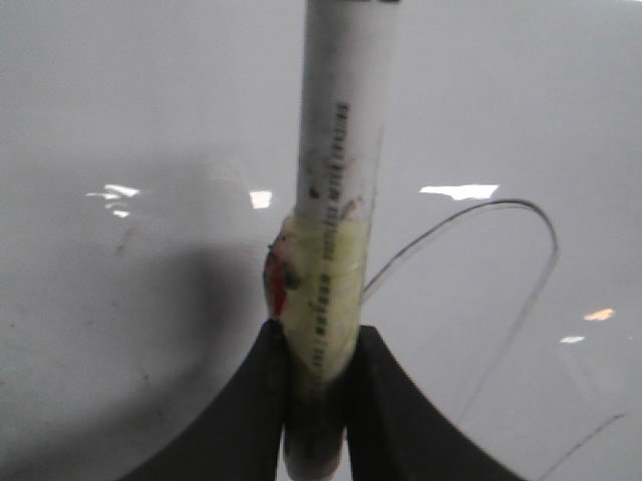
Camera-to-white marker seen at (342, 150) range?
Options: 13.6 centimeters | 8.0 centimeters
8.0 centimeters
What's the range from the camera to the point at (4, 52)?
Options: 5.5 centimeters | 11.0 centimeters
11.0 centimeters
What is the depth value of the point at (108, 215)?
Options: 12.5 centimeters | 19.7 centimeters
12.5 centimeters
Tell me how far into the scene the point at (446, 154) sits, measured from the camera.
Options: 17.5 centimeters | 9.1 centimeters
17.5 centimeters
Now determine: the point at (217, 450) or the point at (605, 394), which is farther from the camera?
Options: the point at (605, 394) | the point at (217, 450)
the point at (605, 394)
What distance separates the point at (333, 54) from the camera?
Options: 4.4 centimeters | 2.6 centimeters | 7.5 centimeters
7.5 centimeters
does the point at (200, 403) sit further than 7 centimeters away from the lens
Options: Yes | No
Yes
